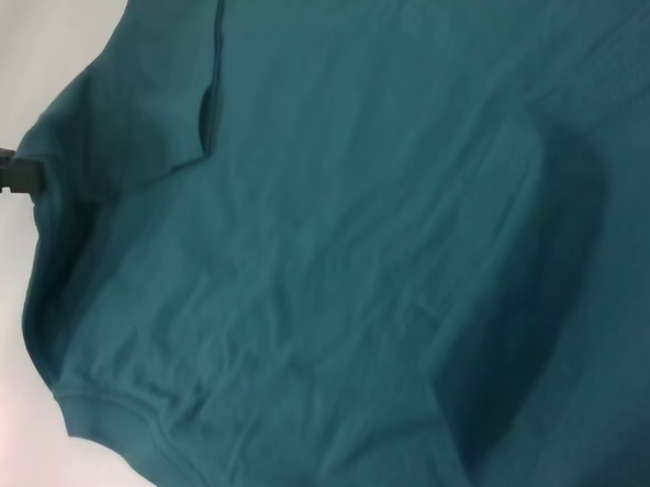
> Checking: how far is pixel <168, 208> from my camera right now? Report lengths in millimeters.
404 millimeters.
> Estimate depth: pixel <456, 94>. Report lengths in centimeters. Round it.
29 centimeters.
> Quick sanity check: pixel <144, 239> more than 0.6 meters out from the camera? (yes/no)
No.
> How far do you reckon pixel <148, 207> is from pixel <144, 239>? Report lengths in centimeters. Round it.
2 centimeters.
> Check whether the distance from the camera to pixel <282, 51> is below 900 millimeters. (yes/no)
Yes.
